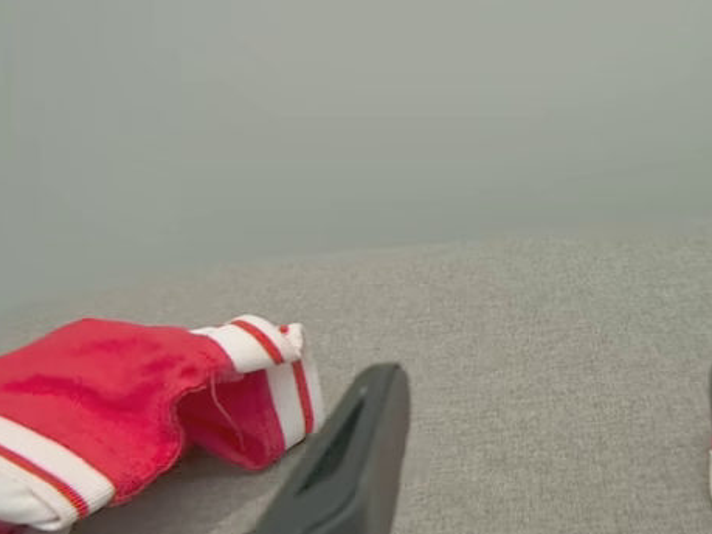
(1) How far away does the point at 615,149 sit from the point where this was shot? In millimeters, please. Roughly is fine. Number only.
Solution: 681
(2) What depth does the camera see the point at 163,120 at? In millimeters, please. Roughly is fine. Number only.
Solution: 752
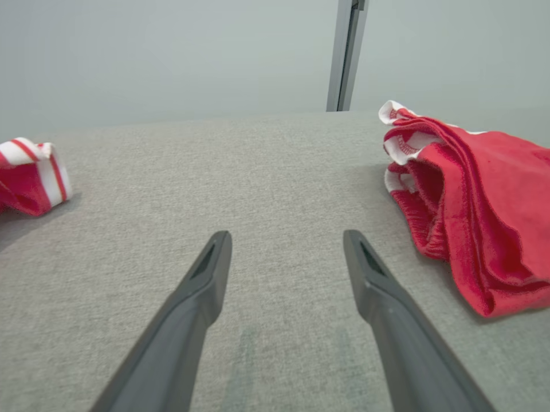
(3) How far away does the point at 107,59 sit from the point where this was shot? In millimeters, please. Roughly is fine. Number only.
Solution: 565
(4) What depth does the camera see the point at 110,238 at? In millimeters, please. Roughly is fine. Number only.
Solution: 191
